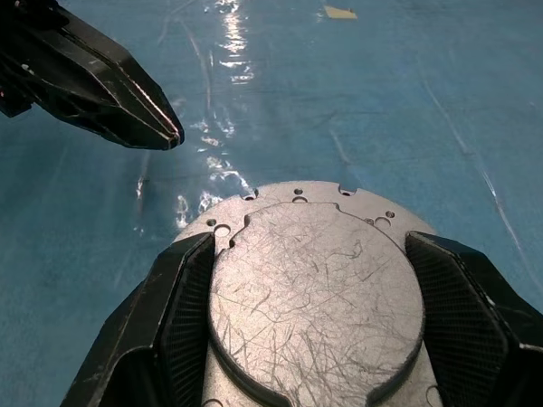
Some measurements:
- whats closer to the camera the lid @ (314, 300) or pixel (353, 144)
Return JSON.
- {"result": "lid @ (314, 300)"}
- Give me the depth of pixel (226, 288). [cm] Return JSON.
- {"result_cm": 8.4}
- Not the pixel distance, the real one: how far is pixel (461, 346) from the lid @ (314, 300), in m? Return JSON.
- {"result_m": 0.031}
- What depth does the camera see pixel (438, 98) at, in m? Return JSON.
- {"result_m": 0.218}
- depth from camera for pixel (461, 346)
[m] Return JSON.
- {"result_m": 0.071}
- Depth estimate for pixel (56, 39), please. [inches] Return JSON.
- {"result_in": 4.6}
